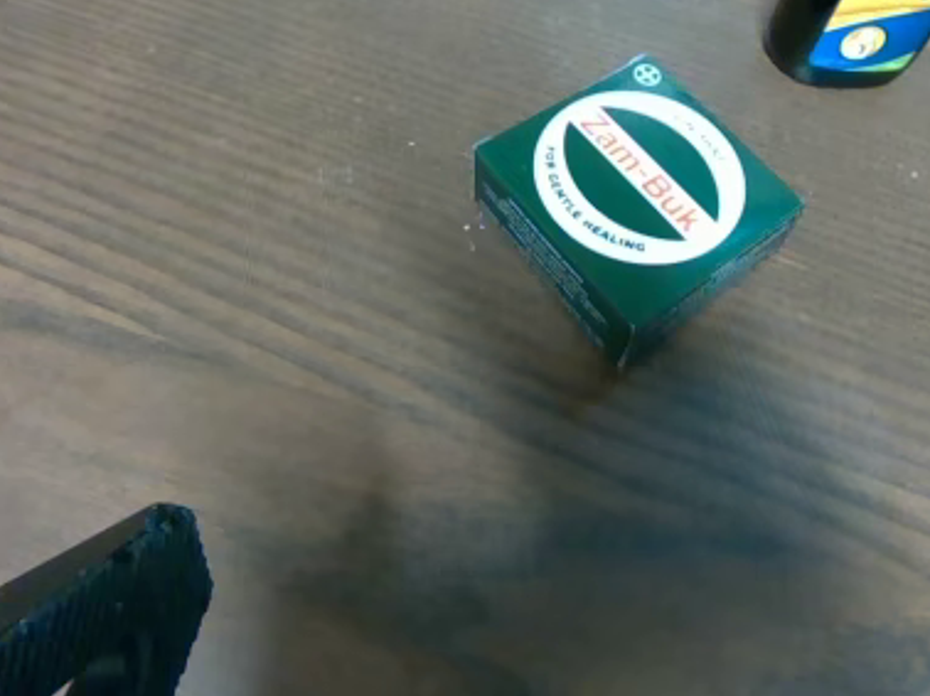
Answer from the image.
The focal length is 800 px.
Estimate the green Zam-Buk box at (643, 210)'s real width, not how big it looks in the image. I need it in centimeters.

About 6.4 cm.

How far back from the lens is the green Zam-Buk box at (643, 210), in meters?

0.204 m, roughly.

